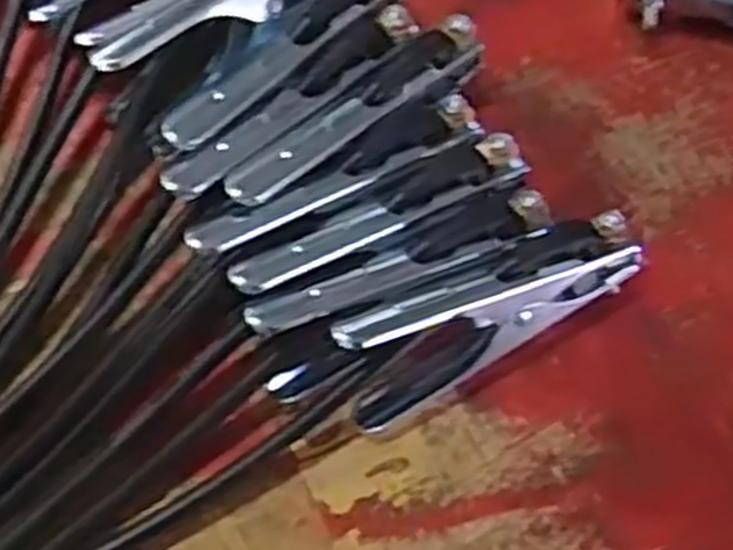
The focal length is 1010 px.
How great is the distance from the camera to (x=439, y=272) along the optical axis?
0.41 m

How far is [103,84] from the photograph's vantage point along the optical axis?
1.491 ft

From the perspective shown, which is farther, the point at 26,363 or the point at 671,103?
the point at 671,103

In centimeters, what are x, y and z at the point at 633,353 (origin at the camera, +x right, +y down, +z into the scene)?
(11.6, 3.4, 45.6)

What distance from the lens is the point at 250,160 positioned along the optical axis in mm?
400

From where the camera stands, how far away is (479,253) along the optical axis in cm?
41.8

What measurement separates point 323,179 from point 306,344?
0.07 metres

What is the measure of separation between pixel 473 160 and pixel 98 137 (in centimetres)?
16.9

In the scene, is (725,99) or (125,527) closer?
(125,527)

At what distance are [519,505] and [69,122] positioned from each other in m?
0.26

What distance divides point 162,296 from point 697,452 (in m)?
0.24

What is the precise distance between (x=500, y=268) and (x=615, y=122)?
10.5 centimetres

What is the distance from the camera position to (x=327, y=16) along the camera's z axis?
1.398 ft

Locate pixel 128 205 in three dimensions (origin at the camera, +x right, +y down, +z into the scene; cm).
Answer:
(-10.6, -3.1, 44.0)

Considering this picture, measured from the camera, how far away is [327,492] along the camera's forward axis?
0.43 m

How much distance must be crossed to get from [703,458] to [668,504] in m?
0.03

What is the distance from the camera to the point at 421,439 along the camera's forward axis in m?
0.43

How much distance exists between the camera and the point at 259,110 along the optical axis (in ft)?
1.34

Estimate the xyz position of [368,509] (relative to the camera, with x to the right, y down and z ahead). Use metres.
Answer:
(0.000, 0.098, 0.431)

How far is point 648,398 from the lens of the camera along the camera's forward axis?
0.46 metres

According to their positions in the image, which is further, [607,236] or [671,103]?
[671,103]
